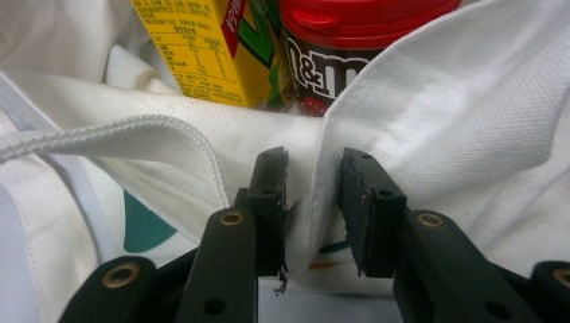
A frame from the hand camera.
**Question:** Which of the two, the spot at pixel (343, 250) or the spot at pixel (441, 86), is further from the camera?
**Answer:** The spot at pixel (343, 250)

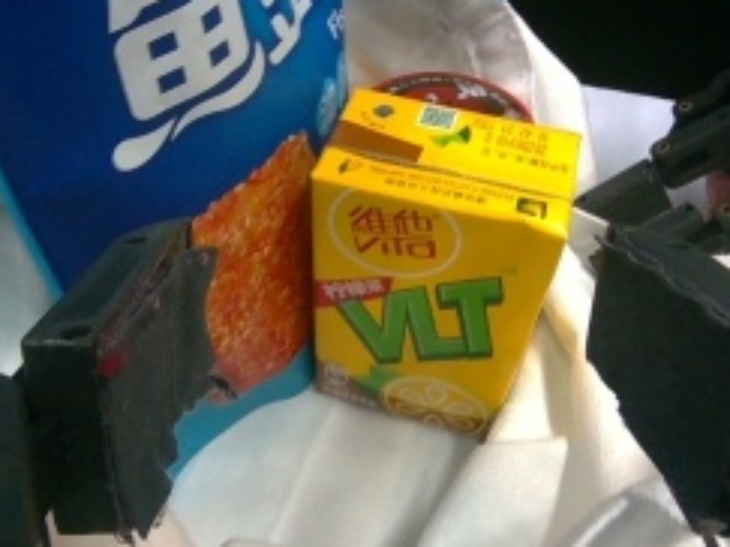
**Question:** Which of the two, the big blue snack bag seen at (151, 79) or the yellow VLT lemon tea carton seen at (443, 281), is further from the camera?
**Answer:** The yellow VLT lemon tea carton

